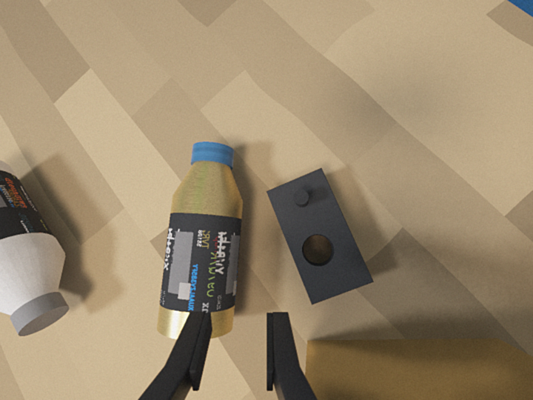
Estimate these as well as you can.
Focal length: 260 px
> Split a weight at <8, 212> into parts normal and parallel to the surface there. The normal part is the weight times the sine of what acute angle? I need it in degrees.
21
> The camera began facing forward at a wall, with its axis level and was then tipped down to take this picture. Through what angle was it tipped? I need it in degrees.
77
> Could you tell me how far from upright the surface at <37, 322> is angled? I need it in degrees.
0
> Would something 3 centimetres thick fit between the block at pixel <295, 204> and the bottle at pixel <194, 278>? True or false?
False.
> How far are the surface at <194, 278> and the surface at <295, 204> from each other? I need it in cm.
8
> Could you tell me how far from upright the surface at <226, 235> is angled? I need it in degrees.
35
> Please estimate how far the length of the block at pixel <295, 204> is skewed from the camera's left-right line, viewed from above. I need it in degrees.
68
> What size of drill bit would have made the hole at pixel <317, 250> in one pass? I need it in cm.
2
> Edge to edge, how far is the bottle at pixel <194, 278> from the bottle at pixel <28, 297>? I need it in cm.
8
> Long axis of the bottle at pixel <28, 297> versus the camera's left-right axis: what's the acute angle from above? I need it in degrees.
48
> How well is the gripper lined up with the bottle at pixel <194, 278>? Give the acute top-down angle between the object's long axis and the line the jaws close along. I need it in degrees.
86
